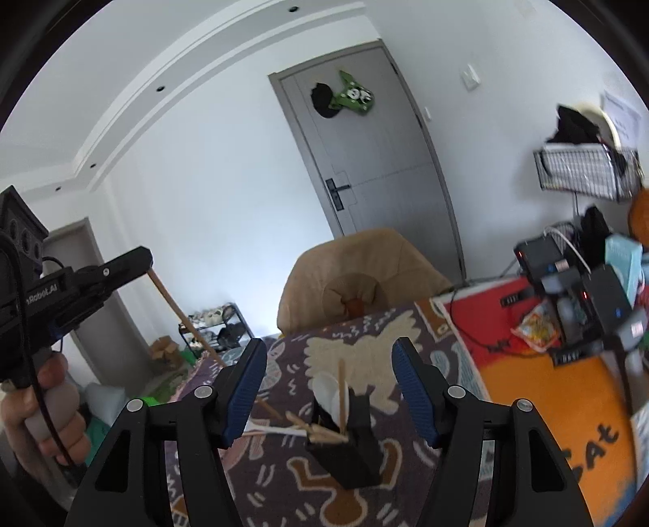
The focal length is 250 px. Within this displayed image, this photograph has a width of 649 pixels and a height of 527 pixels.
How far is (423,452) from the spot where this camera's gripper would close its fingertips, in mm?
242

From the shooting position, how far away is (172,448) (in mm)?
352

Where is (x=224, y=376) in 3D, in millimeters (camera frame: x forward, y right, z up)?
(84, -39, -37)

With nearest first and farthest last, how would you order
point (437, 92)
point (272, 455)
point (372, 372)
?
point (272, 455), point (372, 372), point (437, 92)

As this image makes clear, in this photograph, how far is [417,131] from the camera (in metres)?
1.403

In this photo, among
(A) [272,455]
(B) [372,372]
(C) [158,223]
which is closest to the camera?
(A) [272,455]

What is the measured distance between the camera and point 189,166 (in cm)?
164.1

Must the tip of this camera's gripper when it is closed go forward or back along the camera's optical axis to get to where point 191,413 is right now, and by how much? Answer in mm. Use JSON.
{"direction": "back", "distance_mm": 68}

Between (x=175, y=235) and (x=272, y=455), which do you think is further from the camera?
(x=175, y=235)

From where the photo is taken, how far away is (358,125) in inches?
56.53

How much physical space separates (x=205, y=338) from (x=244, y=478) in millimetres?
2119

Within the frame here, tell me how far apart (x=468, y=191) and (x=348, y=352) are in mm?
1196

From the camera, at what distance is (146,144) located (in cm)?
157.1

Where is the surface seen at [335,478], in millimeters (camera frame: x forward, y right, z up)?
(215, 8, -223)

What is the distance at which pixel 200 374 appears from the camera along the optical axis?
2.016 feet

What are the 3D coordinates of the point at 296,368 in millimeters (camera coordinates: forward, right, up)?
(516, -70, -193)

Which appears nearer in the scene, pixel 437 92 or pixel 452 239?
pixel 437 92

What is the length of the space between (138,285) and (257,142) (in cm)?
198.8

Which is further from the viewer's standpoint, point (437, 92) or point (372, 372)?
point (437, 92)

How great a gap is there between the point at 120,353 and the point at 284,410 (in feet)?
8.811

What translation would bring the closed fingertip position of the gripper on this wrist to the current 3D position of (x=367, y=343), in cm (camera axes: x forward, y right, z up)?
(37.9, 8.1, -9.7)

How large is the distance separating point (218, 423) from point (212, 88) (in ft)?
7.224

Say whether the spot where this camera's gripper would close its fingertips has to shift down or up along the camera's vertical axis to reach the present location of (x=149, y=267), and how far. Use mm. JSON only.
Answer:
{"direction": "up", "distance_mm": 45}

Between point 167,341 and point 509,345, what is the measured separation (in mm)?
3014

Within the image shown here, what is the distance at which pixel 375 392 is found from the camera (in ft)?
1.225

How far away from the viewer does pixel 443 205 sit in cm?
158.4

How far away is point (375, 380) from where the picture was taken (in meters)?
0.398
